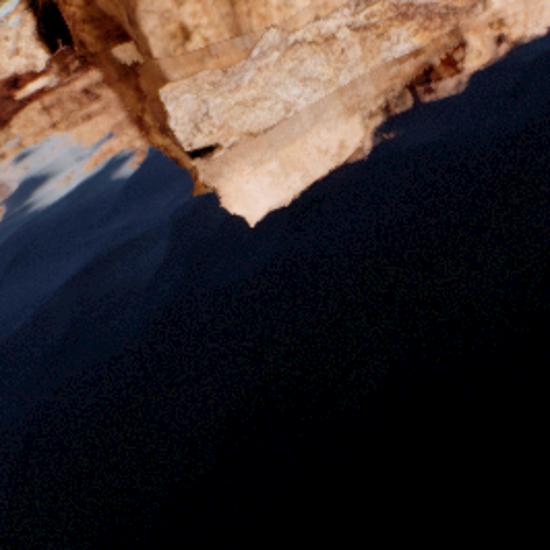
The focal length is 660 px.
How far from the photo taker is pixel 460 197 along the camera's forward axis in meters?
16.1

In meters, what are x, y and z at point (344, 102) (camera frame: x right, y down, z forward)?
(2.49, -6.08, 23.10)

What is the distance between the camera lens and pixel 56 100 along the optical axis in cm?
3900

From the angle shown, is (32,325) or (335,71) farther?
(335,71)

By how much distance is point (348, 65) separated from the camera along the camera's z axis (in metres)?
24.3

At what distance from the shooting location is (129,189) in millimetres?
24704

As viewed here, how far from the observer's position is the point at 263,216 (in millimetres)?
19275

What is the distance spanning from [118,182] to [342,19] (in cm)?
1033

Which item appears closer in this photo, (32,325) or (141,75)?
(32,325)

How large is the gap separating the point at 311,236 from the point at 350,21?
10792mm

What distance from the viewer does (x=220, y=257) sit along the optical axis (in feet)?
60.6

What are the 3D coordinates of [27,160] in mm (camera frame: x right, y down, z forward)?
(-11763, -5555, 32397)

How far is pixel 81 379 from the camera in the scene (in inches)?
656

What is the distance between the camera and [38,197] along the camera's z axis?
2783 cm

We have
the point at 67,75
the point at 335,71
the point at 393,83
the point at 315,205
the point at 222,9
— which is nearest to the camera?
the point at 315,205

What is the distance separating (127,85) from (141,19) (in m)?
4.14

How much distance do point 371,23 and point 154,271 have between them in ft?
40.9

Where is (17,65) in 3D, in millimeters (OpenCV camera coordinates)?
(-19271, -15912, 50980)

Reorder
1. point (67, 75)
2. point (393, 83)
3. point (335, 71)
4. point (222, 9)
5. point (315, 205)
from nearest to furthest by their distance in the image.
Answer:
point (315, 205) < point (393, 83) < point (335, 71) < point (222, 9) < point (67, 75)

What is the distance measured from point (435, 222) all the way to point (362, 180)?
3.41m

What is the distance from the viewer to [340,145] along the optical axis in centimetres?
2074

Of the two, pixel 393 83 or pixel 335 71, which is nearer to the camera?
pixel 393 83

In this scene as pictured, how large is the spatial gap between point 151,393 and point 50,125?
24.7 m
